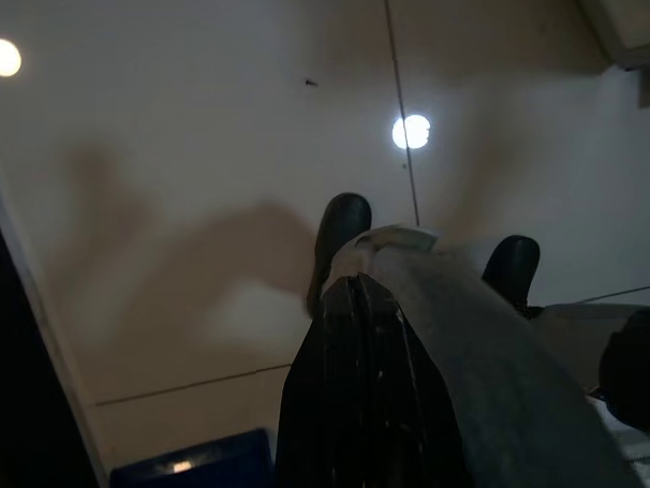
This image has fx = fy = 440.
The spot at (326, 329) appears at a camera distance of 8.6 cm.
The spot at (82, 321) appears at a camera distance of 64.3 cm.
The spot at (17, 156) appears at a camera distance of 58.7 cm.
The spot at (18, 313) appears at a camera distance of 63.0 cm.
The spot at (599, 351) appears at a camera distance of 37.4 cm.
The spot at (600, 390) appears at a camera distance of 36.5 cm.
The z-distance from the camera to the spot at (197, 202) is 62.3 cm.
